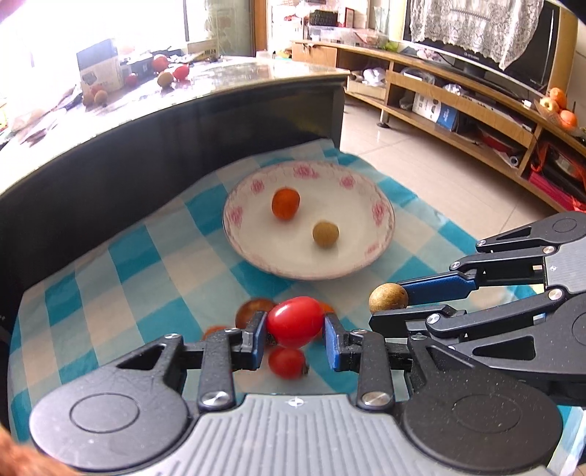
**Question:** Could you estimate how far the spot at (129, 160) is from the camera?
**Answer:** around 24.3 cm

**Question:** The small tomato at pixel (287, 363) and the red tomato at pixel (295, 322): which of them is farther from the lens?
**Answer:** the small tomato

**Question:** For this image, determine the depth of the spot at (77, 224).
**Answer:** around 24.2 cm

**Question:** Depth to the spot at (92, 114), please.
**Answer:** around 26.7 cm

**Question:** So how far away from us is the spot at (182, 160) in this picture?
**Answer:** around 29.1 cm

